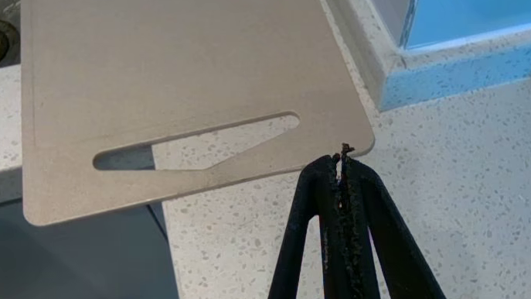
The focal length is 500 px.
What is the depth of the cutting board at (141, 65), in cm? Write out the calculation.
Physical span ≈ 25.5 cm
Endpoints: (21, 67), (345, 64)
Span in the image = √((345 − 21)² + (67 − 64)²) = 324 px
Distance from the camera = focal length × physical span ÷ span in the image = 500 × 25.5 ÷ 324 = 39.4 cm
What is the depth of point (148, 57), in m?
0.396
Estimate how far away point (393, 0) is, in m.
0.330
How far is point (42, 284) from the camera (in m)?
0.551
